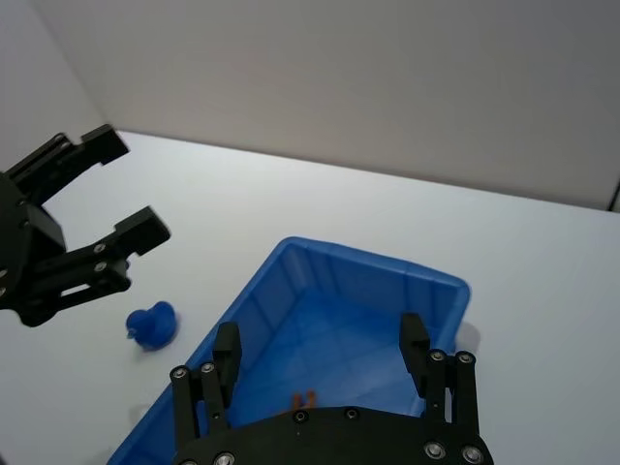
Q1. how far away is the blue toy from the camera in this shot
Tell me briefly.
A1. Roughly 39.5 centimeters from the viewpoint.

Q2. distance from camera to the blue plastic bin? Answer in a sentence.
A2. Its depth is about 38.1 centimeters.

